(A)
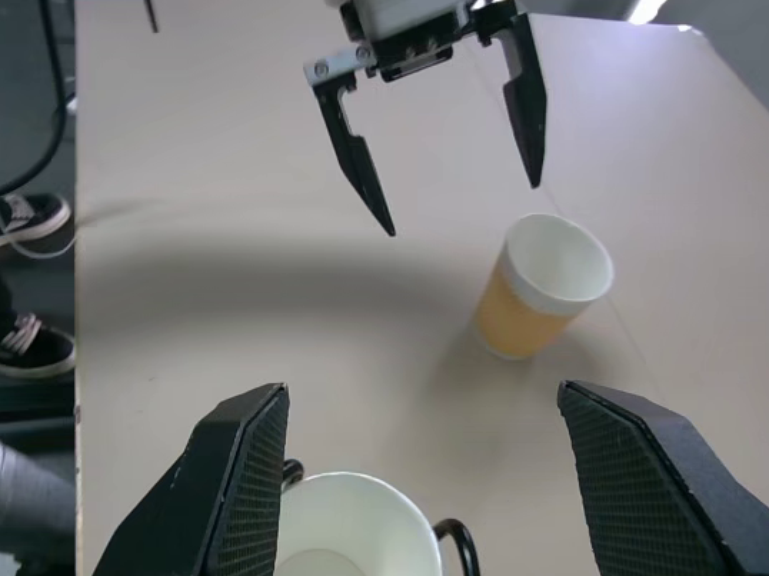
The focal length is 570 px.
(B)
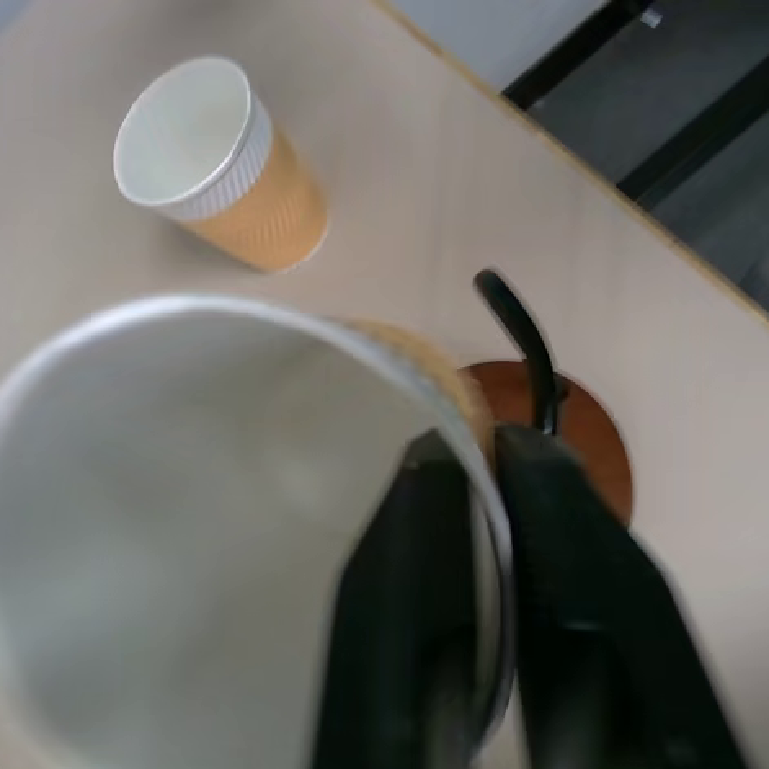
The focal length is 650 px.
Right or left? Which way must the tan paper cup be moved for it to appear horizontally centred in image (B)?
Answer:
right
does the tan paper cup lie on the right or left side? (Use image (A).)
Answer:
right
